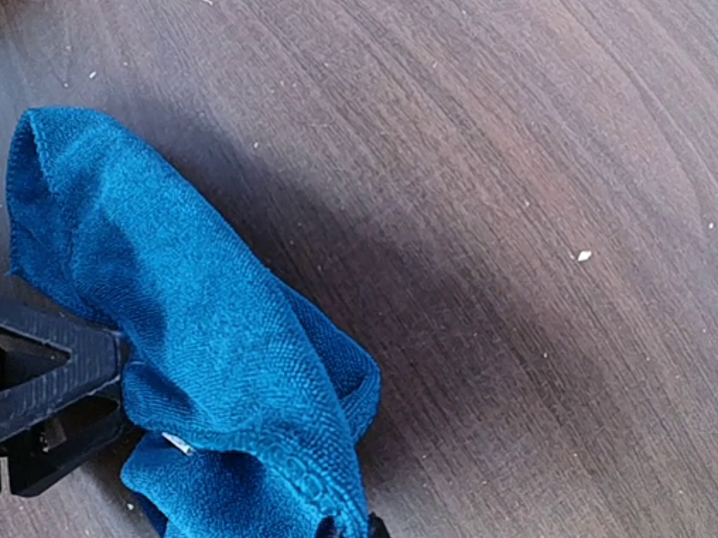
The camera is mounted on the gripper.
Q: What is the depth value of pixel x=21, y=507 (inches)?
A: about 7.7 in
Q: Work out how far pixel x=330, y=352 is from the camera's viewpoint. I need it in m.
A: about 0.155 m
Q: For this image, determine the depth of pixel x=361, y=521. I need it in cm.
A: about 8.5 cm
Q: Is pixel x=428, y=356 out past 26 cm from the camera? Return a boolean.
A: false
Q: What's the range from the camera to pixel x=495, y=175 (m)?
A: about 0.164 m
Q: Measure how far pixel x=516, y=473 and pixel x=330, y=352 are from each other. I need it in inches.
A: about 3.0 in
